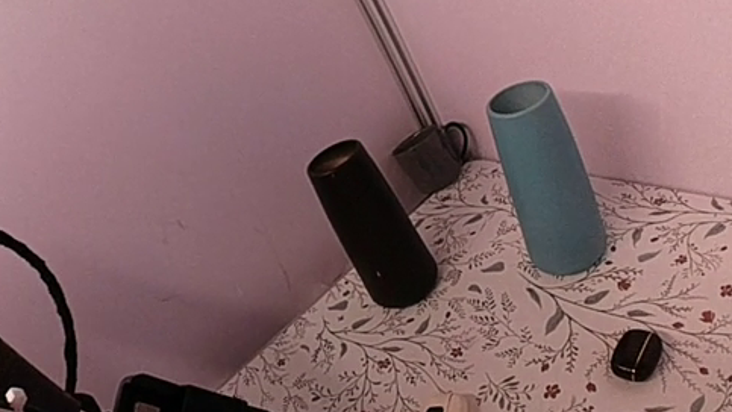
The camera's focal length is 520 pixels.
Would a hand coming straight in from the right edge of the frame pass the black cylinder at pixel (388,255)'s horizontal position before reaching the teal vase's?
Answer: no
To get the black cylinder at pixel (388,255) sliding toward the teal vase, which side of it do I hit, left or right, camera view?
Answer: left
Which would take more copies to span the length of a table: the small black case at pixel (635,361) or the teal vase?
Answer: the small black case
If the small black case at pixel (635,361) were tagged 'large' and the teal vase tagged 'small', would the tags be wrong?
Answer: yes
